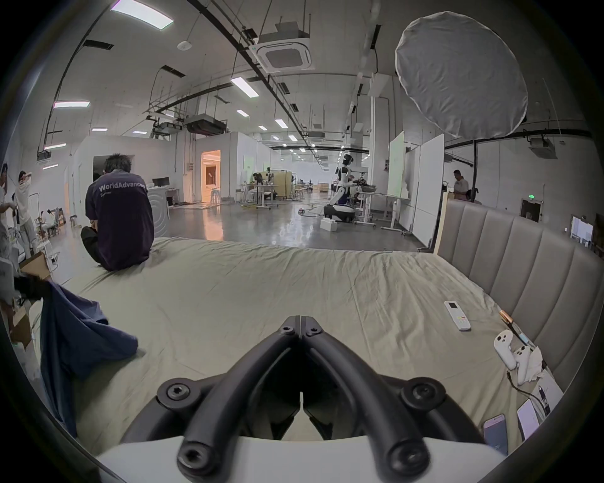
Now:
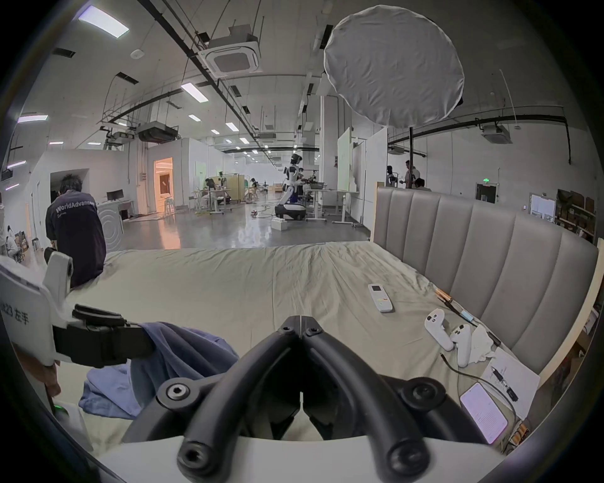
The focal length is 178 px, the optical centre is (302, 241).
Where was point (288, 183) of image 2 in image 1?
[339, 184]
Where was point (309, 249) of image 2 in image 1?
[378, 256]
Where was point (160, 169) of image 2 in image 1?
[207, 161]
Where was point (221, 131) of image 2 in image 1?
[269, 128]
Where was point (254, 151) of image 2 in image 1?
[301, 149]
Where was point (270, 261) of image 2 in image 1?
[343, 266]
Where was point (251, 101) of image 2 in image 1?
[300, 99]
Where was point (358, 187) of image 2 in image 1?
[410, 194]
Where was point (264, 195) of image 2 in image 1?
[309, 193]
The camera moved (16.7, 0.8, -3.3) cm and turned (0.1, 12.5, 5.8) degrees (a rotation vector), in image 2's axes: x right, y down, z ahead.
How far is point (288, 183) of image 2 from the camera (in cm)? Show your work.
In image 1: (339, 184)
Lens distortion: small
Without the rotation = (339, 184) rotated by (-0.1, -12.5, -5.8) degrees = (294, 184)
Parallax in x = 294 − 288 = 6 px, too small to triangulate
Depth ≈ 393.1 cm
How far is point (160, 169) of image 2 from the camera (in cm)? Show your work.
In image 1: (207, 161)
Lens distortion: too large to triangulate
Depth ≈ 552.0 cm
